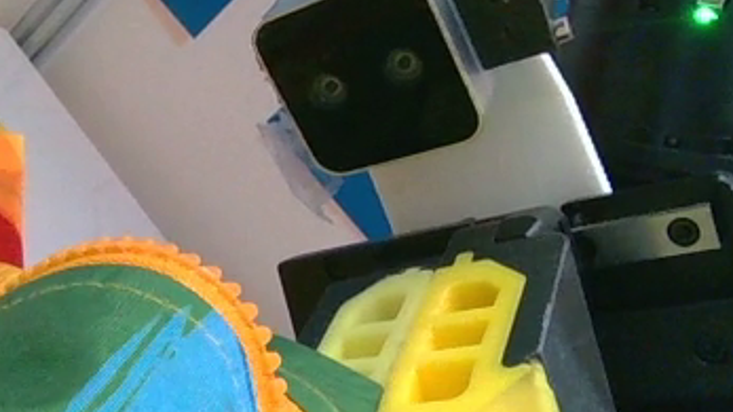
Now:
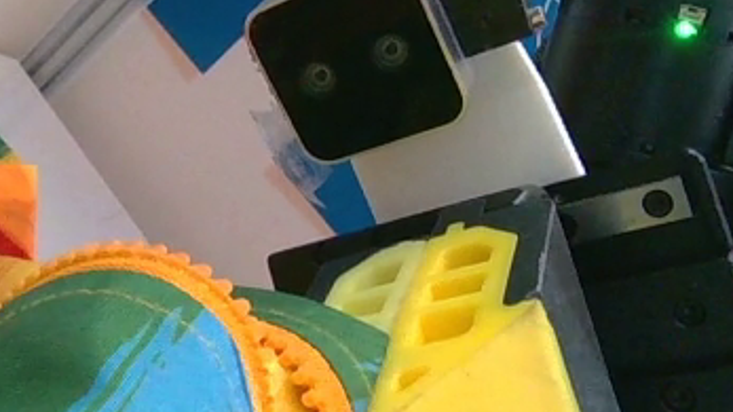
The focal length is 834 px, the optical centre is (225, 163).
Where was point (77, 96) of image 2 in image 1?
[67, 63]
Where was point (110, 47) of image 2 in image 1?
[101, 13]
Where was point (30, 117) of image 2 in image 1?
[19, 86]
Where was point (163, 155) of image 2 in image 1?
[157, 121]
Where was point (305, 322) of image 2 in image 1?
moved
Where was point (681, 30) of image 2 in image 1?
moved
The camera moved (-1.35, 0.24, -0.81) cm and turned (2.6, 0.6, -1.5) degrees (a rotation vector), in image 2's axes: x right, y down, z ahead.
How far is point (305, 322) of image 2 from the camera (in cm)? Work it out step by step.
In image 1: it moved, so can't triangulate
Depth ≈ 13.2 cm
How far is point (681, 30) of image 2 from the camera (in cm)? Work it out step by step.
In image 1: it moved, so can't triangulate
Depth ≈ 23.4 cm
